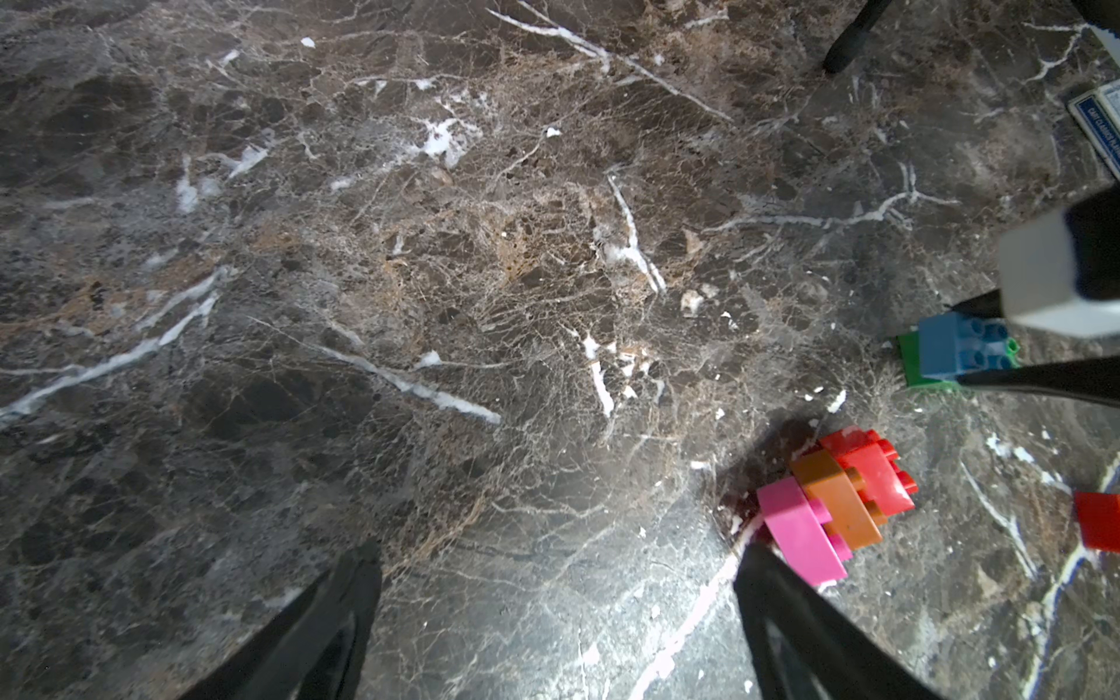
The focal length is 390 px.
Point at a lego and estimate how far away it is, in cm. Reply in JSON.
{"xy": [795, 516], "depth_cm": 17.4}
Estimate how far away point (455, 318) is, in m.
0.190
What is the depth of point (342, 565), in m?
0.083
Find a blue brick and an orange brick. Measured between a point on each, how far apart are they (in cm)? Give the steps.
Blue brick: pixel (962, 343), depth ≈ 20.8 cm
Orange brick: pixel (822, 477), depth ≈ 18.1 cm
Difference across the image ≈ 11.0 cm
Depth difference = 20.8 − 18.1 = 2.7 cm
Total distance = √(difference across the image² + depth difference²) = √(11.0² + 2.7²) = 11.3 cm
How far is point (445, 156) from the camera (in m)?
0.211
